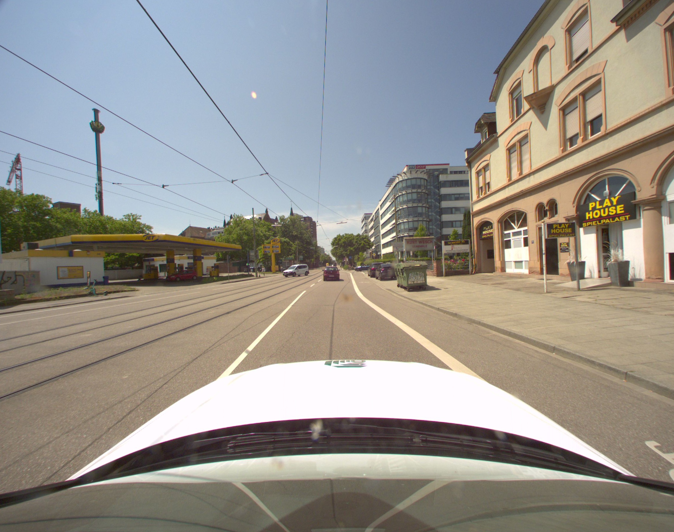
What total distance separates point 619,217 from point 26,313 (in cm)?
2571

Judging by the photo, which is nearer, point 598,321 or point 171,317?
point 598,321

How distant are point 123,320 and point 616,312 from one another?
1407cm

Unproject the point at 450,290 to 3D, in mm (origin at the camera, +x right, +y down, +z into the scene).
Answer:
(5107, 1212, 11875)

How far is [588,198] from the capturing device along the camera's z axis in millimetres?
10691

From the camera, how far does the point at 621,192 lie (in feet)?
30.6

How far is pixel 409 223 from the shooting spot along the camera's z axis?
183 feet

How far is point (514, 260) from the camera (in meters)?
16.0

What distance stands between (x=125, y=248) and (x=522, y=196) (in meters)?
45.3

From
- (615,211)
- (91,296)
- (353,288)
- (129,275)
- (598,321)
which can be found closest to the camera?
(598,321)

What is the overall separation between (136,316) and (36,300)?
12790mm

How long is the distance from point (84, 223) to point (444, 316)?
260ft

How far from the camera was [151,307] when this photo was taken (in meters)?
11.5

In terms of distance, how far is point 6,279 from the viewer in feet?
59.6

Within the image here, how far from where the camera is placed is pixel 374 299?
11.1 m

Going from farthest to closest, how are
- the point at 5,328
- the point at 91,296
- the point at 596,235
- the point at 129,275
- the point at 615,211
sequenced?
the point at 129,275 > the point at 91,296 > the point at 596,235 > the point at 615,211 > the point at 5,328

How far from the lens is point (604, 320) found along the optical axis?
5358 mm

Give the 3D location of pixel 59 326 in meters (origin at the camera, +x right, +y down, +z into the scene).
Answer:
(-8.84, 1.92, 7.91)

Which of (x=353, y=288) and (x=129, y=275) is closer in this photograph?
(x=353, y=288)

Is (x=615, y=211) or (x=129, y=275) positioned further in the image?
(x=129, y=275)

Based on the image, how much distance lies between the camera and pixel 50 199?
54292 millimetres

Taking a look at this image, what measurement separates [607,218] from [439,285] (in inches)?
284

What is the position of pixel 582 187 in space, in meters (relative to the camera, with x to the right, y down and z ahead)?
(10.19, -3.24, 10.67)
